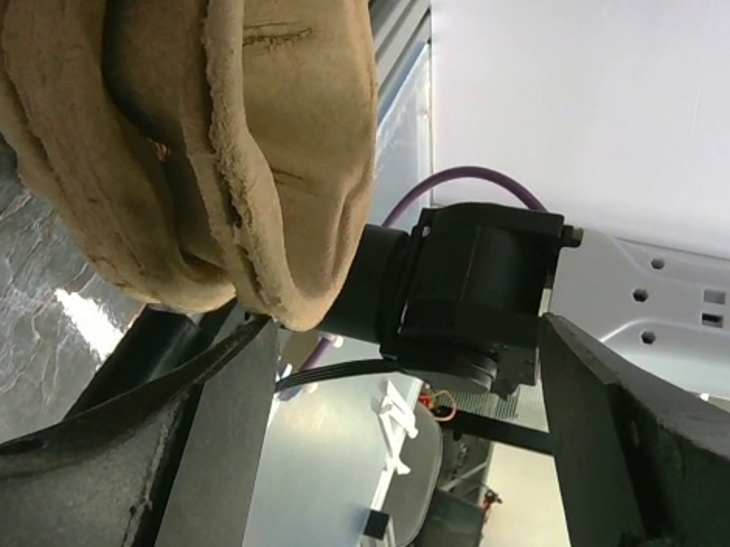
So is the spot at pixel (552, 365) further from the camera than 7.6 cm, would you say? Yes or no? yes
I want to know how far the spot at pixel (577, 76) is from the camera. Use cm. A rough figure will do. Roughly 53 cm.
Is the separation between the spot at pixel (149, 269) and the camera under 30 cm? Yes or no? yes
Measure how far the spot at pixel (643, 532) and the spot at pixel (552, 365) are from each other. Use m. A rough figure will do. Somewhere around 0.05 m.
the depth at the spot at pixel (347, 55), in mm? Somewhere near 185 mm.
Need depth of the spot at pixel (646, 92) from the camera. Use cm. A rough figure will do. Roughly 52 cm.
